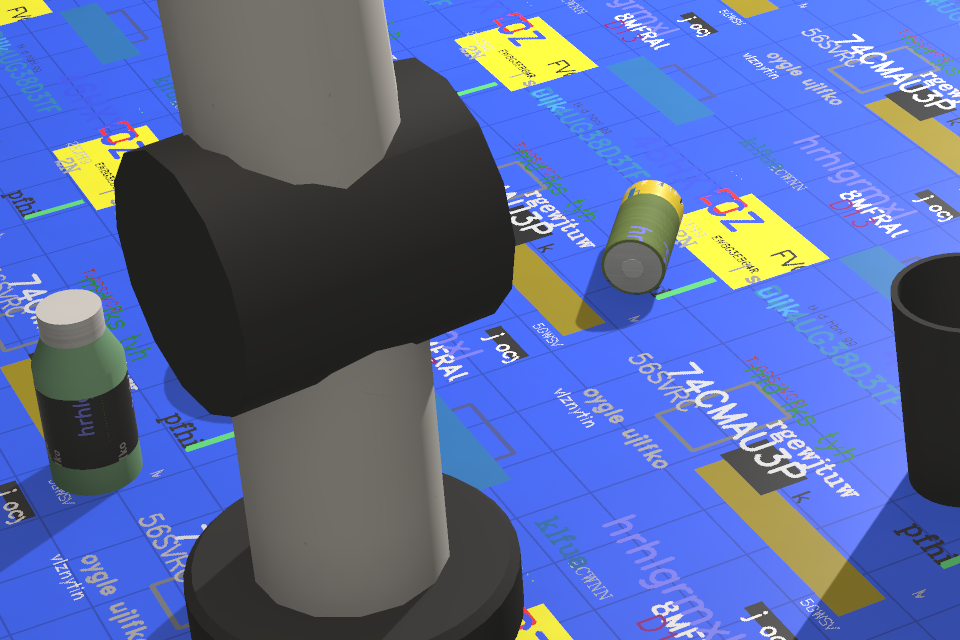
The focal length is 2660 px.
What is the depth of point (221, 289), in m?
0.98
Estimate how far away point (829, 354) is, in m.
1.30
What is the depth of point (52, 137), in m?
1.54
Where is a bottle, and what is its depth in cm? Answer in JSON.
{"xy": [84, 396], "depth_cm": 121.1}
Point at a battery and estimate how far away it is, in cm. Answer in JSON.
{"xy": [642, 237], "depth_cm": 134.0}
